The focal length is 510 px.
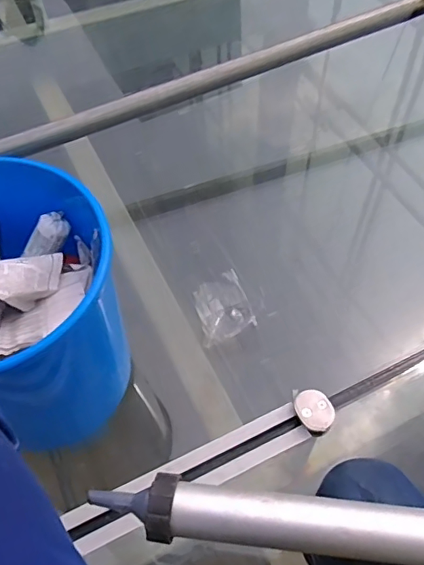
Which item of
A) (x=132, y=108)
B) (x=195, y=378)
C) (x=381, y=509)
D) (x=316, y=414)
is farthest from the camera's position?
(x=195, y=378)

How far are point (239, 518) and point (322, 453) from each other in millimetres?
725

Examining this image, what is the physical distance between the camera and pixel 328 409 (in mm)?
848

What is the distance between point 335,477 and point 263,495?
13.3 centimetres

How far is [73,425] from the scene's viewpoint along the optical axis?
860mm

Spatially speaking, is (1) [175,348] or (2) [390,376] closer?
(2) [390,376]

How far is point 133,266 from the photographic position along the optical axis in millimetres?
1692

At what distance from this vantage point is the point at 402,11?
1271 millimetres

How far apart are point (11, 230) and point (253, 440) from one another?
1.696 ft

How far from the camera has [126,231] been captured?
67.48 inches

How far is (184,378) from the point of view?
1.436 metres

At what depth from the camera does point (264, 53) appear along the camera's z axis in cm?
116.6

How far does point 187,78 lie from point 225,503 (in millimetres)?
949

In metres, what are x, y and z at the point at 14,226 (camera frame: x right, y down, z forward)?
(-0.312, -0.087, 0.822)

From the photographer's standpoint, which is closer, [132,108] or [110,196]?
[132,108]

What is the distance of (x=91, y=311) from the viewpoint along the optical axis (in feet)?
2.448

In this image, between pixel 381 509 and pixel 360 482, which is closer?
pixel 381 509

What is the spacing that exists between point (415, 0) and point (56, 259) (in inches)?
42.69

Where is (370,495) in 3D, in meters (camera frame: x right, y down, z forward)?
(0.174, 0.235, 0.546)

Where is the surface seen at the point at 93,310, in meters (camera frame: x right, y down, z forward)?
(-0.172, 0.042, 0.745)

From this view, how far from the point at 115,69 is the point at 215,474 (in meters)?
2.162

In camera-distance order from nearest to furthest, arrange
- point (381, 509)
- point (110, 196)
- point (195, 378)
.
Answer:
point (381, 509), point (195, 378), point (110, 196)

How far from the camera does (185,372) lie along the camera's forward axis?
1443 mm
